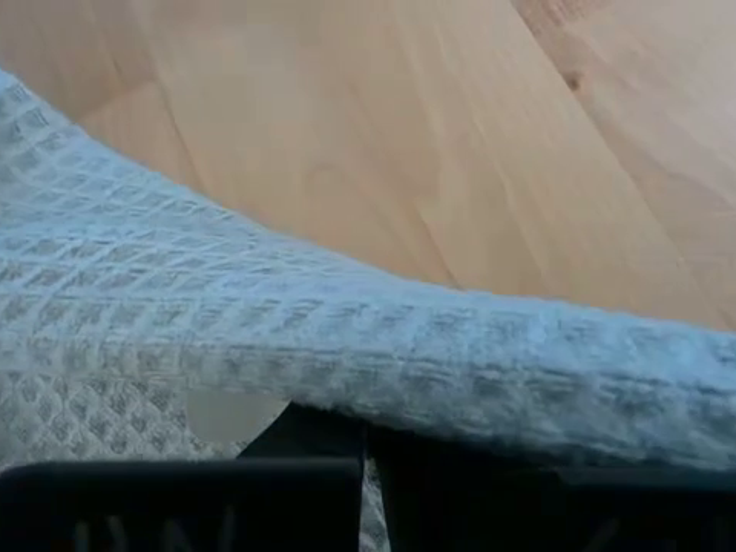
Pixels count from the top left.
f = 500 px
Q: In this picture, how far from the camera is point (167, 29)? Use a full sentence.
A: The distance from the camera to point (167, 29) is 12.1 centimetres.
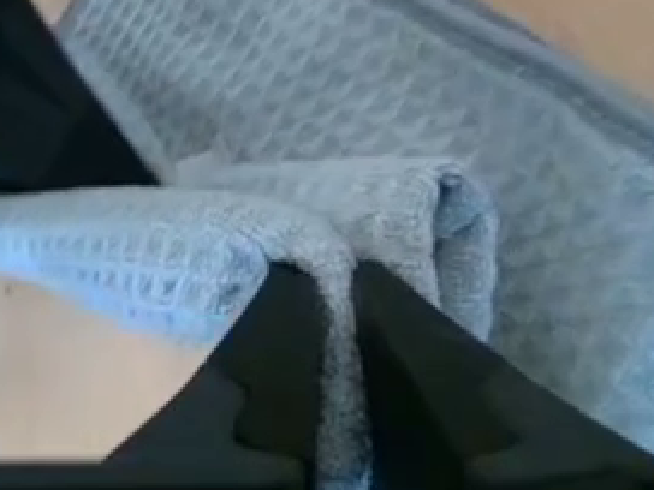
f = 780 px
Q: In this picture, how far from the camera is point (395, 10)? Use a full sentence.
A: The distance from the camera to point (395, 10) is 15.4 centimetres.
